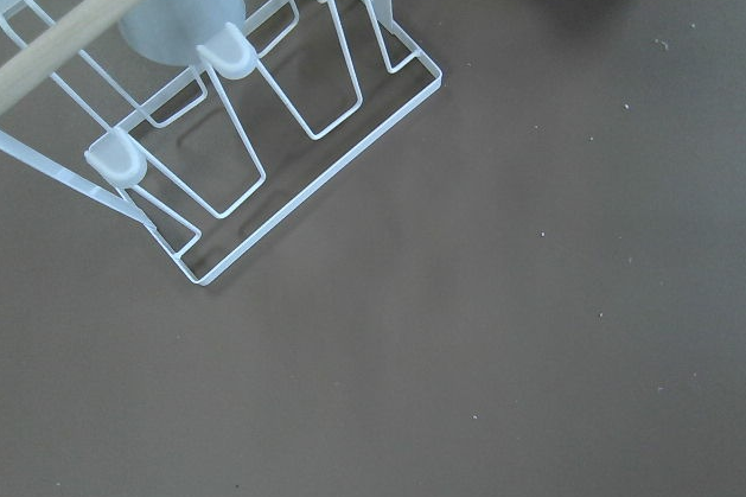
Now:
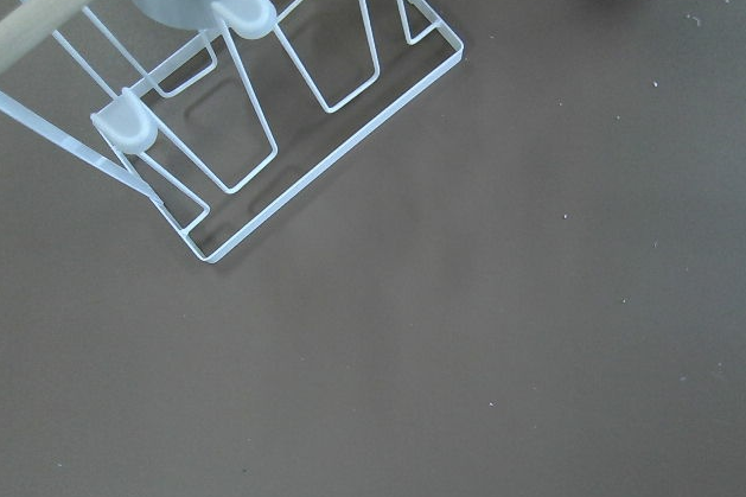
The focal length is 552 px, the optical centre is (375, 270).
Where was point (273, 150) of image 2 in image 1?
[261, 176]
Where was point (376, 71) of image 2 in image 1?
[359, 99]
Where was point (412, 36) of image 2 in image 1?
[392, 65]
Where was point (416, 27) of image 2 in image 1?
[397, 57]
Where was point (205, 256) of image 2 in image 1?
[197, 279]
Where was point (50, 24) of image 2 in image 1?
[47, 68]
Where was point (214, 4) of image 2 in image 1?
[199, 47]
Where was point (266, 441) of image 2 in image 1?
[258, 458]
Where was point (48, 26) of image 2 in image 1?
[45, 71]
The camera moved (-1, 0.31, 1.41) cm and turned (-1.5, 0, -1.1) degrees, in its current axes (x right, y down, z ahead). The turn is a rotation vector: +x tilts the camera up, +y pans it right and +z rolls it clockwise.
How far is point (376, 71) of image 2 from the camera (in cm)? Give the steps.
In image 1: (359, 99)
Lens distortion: small
Corrected for the turn = (359, 99) rotated by (1.5, 0, 1.1) degrees = (362, 83)
Parallax in x = 362 − 376 = -14 px
Pixels from centre = 362 − 375 = -13 px
Depth = (focal length × move right − pixels from centre × move ahead) / parallax = (552 × (-1) − (-13) × 1.41) / (-14) = (-552 − (-18.33)) / (-14) = -533.67 / (-14) = 38.1 cm
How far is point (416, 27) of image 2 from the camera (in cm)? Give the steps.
In image 1: (397, 57)
Lens distortion: small
Corrected for the turn = (397, 57) rotated by (1.5, 0, 1.1) degrees = (401, 41)
Parallax in x = 401 − 416 = -15 px
Pixels from centre = 401 − 375 = 26 px
Depth = (focal length × move right − pixels from centre × move ahead) / parallax = (552 × (-1) − 26 × 1.41) / (-15) = (-552 − 36.66) / (-15) = -588.66 / (-15) = 39.2 cm
